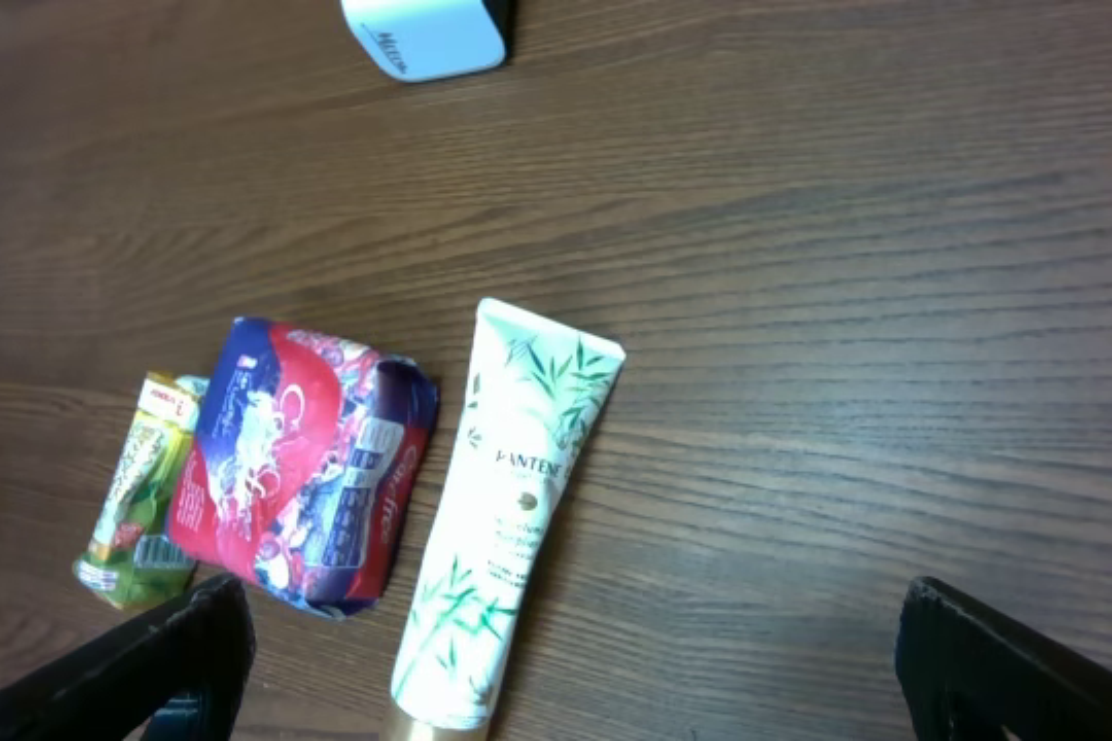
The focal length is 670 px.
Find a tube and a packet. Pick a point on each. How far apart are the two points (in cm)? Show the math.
Tube: at (542, 371), depth ≈ 30.4 cm
Packet: at (134, 567), depth ≈ 37.9 cm
Difference in the image plane ≈ 26.2 cm
Depth difference = 37.9 - 30.4 = 7.5 cm
Distance = √(difference in the image plane² + depth difference²) = √(26.2² + 7.5²) = 27.3 cm
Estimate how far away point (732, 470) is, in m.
0.30
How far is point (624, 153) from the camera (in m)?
0.36
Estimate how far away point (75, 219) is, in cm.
54.6
